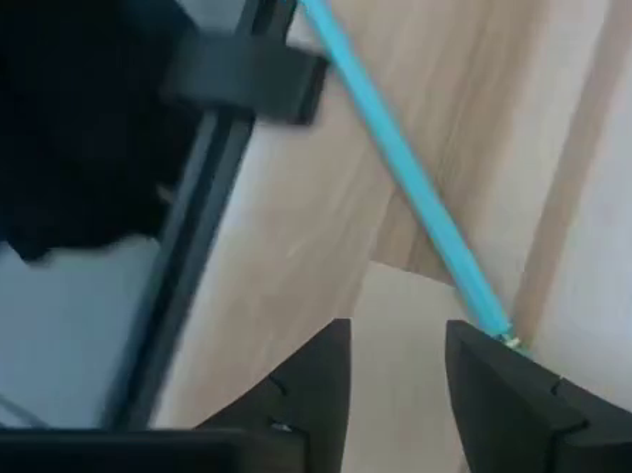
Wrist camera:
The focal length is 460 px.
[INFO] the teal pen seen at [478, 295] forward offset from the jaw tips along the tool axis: 21 millimetres
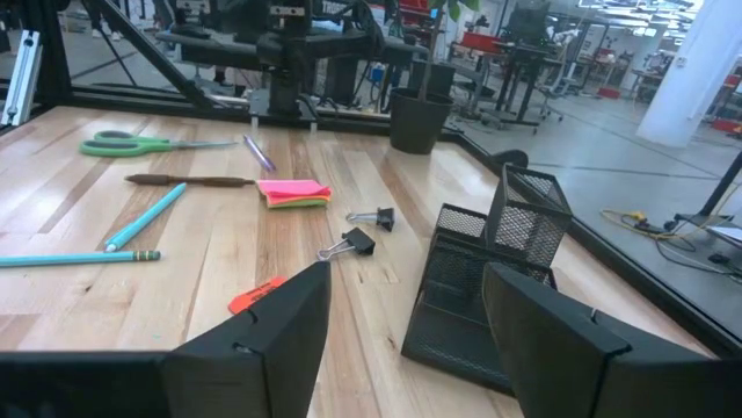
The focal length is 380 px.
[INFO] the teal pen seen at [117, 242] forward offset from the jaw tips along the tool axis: 200 millimetres
